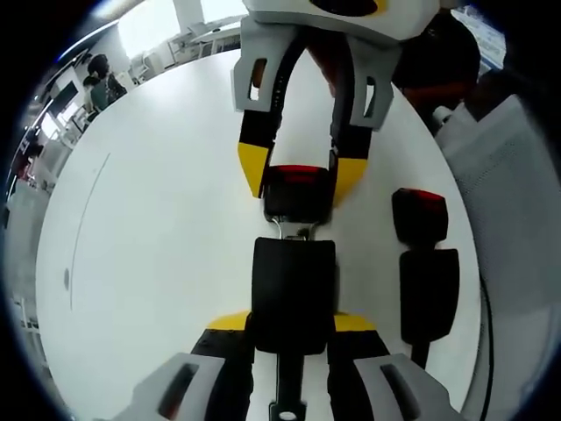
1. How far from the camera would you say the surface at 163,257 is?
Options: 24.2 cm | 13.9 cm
13.9 cm
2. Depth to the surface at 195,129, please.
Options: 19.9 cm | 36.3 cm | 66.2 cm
19.9 cm
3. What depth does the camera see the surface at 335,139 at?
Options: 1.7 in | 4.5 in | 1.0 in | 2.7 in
4.5 in
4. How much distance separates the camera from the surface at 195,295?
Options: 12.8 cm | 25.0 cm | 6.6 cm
12.8 cm
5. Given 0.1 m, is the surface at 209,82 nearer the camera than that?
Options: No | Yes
No
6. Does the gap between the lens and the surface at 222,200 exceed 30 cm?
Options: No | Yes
No
